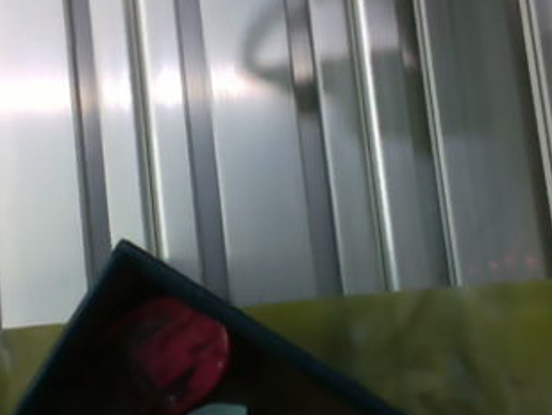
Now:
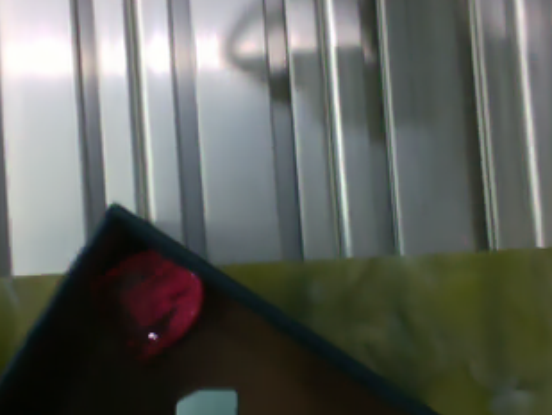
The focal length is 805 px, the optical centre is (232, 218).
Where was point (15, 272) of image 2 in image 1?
[5, 324]
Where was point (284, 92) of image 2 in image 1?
[313, 103]
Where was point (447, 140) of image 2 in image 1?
[504, 150]
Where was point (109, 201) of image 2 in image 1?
[115, 238]
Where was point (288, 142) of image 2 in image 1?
[319, 160]
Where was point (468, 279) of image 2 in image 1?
[540, 312]
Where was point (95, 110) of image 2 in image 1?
[95, 132]
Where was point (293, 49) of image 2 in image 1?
[321, 53]
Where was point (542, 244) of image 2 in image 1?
out of view
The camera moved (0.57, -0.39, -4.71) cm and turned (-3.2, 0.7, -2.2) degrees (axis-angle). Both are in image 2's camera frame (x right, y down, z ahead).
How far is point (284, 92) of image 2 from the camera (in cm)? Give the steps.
In image 1: (313, 103)
Lens distortion: small
Without the rotation = (313, 103) rotated by (3.2, -0.7, 2.2) degrees = (309, 60)
Parallax in y = 60 - 92 = -32 px
Pixels from centre = 60 - 218 = -158 px
Depth = (focal length * move down - pixels from centre * move ahead) / parallax = (805 * (-0.39) - (-158) * (-4.71)) / (-32) = (-313.95 - 744.18) / (-32) = -1058.13 / (-32) = 33.1 cm
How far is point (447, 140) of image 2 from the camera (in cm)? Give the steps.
In image 1: (504, 150)
Lens distortion: small
Without the rotation = (504, 150) rotated by (3.2, -0.7, 2.2) degrees = (498, 115)
Parallax in x = 498 - 447 = 51 px
Pixels from centre = 498 - 232 = 266 px
Depth = (focal length * move right - pixels from centre * move ahead) / parallax = (805 * 0.57 - 266 * (-4.71)) / 51 = (458.85 - (-1252.86)) / 51 = 1711.71 / 51 = 33.6 cm
